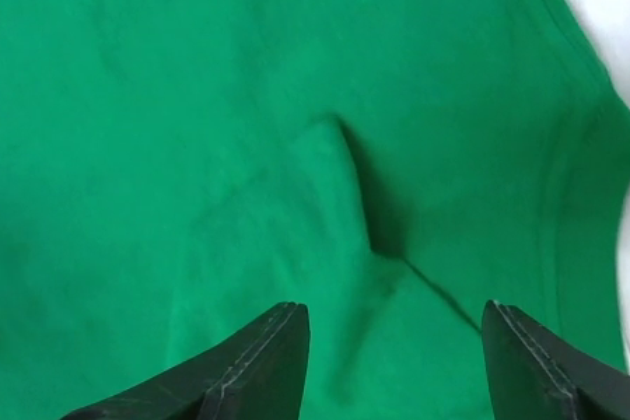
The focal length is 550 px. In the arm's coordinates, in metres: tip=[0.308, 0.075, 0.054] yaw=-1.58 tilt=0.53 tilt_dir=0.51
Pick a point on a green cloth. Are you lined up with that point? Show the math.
Green cloth: at (350, 111)
Spot straight below the gripper: (428, 234)
Error right in the image ~ -0.028 m
Error up in the image ~ 0.042 m
Image right, in the arm's axes = (cos(yaw), sin(yaw)) = (cos(-1.58), sin(-1.58)) = (-0.009, -1.000)
Image up, in the arm's axes = (-sin(yaw), cos(yaw)) = (1.000, -0.009)
Move = error right * image right + error up * image up = -0.028 * (-0.009, -1.000) + 0.042 * (1.000, -0.009) = (0.042, 0.028) m
Target = tip + move = (0.308, 0.075) + (0.042, 0.028) = (0.350, 0.103) m
Distance to move = sqrt(0.042**2 + 0.028**2) = 0.050 m
Lined up (within 0.02 m)? 0.050 >= 0.02, so no
